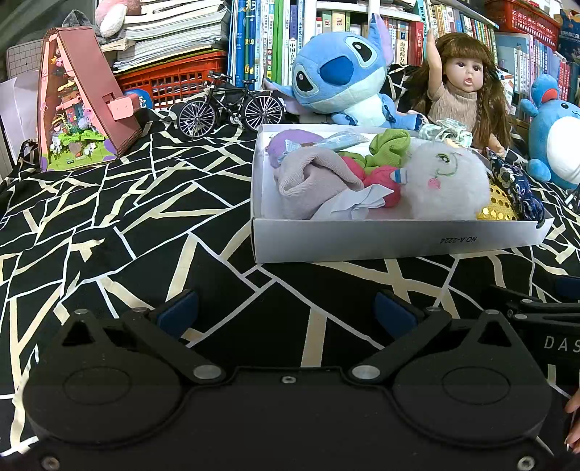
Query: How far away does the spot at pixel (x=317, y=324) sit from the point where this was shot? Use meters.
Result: 0.146 meters
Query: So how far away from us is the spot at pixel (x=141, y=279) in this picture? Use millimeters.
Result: 165 millimeters
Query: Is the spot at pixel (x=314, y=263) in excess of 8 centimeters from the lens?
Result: Yes
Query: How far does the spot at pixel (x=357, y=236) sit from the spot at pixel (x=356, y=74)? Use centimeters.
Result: 26.9 centimeters
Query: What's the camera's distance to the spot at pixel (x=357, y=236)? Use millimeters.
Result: 171 millimeters
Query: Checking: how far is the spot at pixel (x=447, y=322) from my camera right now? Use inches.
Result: 2.8 inches
